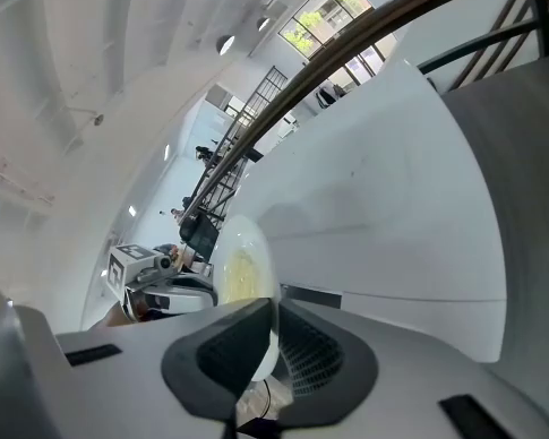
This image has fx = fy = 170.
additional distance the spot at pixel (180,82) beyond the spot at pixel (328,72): 288 centimeters
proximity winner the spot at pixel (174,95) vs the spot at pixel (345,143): The spot at pixel (345,143)
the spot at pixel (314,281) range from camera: 14 centimeters
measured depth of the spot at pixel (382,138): 14 centimeters
